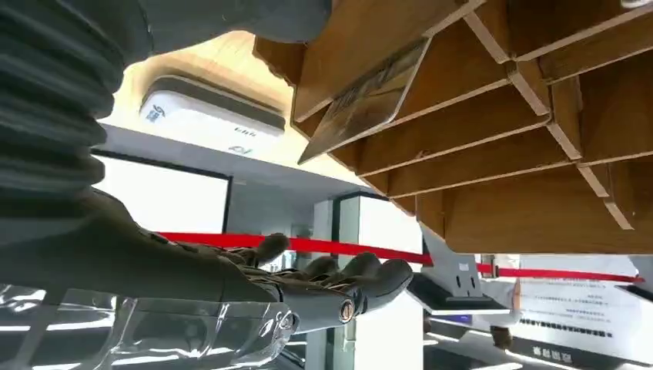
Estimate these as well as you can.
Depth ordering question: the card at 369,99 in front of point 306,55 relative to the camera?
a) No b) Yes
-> b
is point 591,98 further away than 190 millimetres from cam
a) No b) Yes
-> a
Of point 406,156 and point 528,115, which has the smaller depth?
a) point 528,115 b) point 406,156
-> a
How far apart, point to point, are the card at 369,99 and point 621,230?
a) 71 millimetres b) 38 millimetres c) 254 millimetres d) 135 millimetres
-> d
